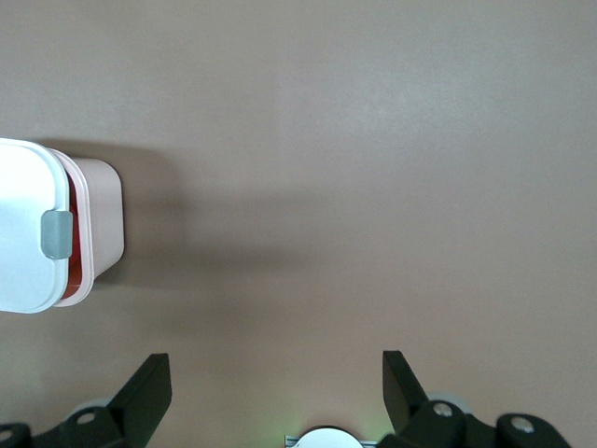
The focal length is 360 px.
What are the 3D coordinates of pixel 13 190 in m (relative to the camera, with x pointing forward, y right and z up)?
(0.474, -0.381, 0.046)

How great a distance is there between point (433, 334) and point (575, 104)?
0.437 m

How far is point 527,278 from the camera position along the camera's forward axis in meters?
0.614

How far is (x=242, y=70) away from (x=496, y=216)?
482 millimetres

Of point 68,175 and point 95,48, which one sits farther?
point 95,48

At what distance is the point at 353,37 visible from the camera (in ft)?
1.832

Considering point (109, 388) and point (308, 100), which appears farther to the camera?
point (109, 388)

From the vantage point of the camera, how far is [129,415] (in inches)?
4.54

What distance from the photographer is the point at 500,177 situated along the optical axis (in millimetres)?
582

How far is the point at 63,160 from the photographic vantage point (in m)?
0.496

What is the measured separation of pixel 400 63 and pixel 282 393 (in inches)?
24.95

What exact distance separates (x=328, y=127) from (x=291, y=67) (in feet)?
0.366

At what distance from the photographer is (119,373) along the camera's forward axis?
2.429ft

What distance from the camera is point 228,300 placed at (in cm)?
67.8

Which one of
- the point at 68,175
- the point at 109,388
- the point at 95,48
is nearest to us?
the point at 68,175

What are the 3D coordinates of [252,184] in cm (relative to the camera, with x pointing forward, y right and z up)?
(62.5, -8.4, 7.1)

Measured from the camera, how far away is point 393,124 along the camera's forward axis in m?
0.581
